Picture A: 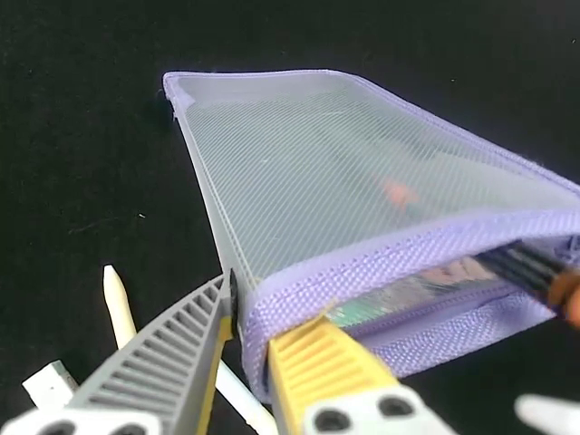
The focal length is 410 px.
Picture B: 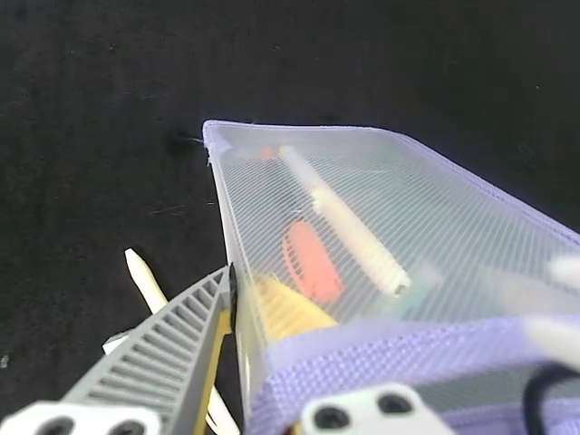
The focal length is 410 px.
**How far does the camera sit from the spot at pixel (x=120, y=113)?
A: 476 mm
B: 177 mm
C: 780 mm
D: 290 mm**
D: 290 mm

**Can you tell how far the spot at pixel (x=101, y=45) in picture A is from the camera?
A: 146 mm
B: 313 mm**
B: 313 mm

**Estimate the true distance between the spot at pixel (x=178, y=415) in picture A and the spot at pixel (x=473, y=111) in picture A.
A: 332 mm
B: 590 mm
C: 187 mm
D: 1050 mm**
A: 332 mm

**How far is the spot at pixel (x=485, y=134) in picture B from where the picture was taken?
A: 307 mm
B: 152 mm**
A: 307 mm

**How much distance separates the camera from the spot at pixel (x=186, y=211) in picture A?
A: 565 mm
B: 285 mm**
B: 285 mm

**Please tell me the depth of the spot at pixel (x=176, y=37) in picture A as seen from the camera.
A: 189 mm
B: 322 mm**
B: 322 mm

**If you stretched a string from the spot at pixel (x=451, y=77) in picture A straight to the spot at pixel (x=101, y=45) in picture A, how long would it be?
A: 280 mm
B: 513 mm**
A: 280 mm

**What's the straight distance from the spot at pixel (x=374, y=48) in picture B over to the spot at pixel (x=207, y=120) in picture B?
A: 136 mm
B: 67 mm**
A: 136 mm

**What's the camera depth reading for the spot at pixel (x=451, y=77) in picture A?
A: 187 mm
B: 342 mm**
B: 342 mm

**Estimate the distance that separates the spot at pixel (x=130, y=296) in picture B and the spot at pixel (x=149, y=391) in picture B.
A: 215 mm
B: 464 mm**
A: 215 mm

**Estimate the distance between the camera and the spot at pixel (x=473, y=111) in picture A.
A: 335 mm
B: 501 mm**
A: 335 mm

